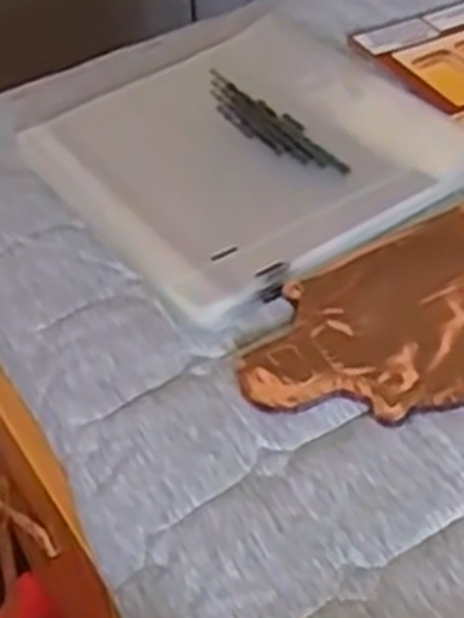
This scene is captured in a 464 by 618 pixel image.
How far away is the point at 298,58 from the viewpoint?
0.669m

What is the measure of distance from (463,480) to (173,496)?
0.124 meters

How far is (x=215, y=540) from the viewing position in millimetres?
445

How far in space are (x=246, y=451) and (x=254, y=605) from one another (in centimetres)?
7.0

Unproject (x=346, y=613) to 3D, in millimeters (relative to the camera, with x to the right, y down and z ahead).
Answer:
(45, 117, 423)

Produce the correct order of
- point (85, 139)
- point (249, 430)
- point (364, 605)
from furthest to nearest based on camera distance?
1. point (85, 139)
2. point (249, 430)
3. point (364, 605)

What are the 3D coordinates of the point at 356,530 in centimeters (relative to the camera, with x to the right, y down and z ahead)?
(5.2, 9.0, 44.3)

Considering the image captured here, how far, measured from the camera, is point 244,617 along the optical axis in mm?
424

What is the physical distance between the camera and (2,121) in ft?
2.061

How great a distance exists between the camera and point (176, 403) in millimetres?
489

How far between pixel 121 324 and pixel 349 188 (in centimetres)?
15.3

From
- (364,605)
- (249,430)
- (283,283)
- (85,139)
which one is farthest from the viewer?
(85,139)

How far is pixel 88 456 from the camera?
0.489 metres

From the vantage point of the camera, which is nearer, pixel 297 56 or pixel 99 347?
pixel 99 347

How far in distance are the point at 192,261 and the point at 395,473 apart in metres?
0.153

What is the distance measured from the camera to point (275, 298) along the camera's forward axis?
1.742 ft

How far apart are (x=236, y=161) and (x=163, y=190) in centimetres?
4.8

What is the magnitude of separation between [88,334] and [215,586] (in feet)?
0.485

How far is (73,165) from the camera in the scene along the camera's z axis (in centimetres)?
60.3

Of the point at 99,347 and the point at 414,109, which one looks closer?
the point at 99,347

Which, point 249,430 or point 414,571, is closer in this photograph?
point 414,571

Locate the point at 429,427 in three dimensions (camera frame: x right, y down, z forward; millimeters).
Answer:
(89, 52, 475)

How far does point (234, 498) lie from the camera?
1.505 feet
